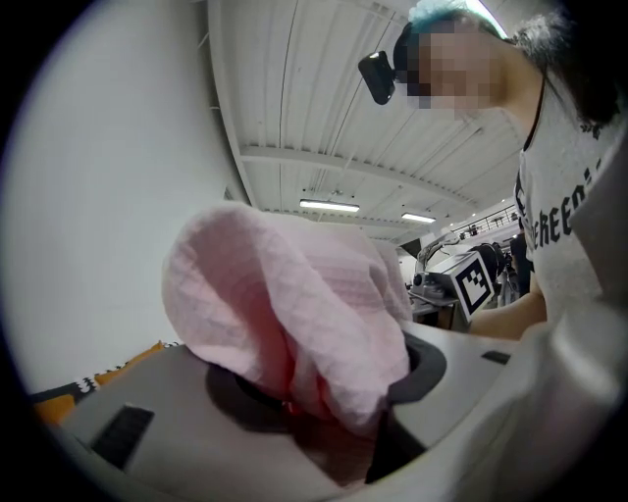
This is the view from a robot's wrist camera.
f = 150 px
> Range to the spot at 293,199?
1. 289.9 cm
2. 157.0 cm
1
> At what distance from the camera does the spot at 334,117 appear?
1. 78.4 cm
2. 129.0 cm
2
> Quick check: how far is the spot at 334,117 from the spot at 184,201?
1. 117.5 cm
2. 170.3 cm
2
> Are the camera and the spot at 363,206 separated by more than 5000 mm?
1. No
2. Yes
1
